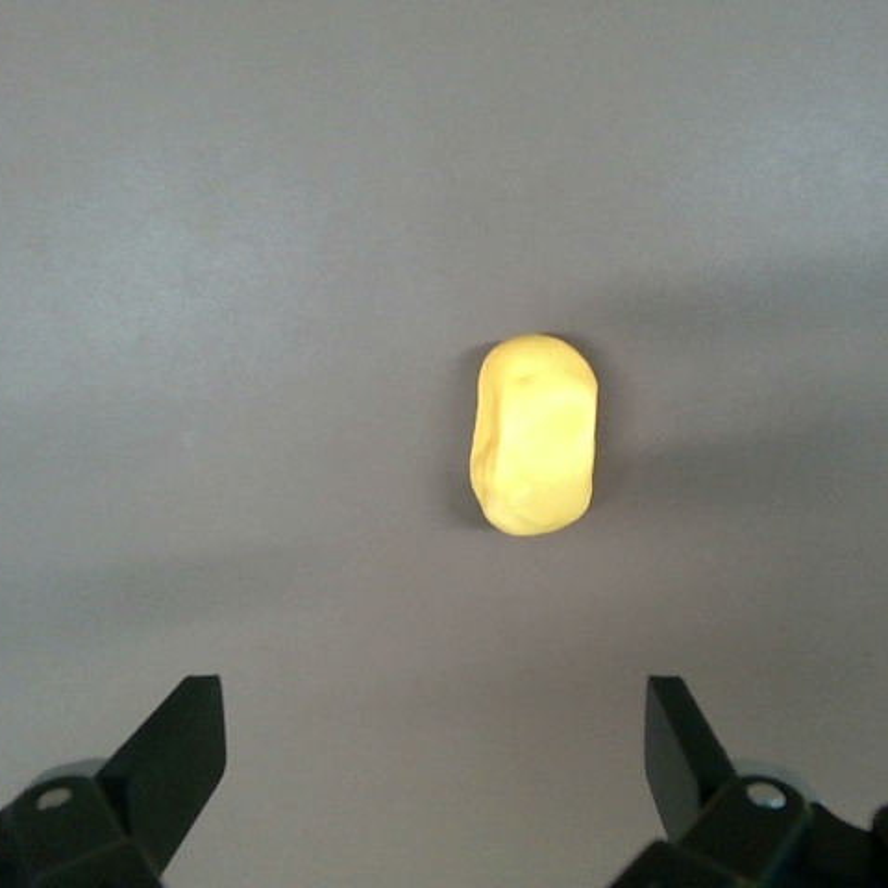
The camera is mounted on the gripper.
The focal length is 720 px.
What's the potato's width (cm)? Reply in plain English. Something like 5.4 cm.
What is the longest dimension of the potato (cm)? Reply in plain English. around 8.9 cm
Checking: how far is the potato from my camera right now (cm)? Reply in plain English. It's about 30.4 cm away.
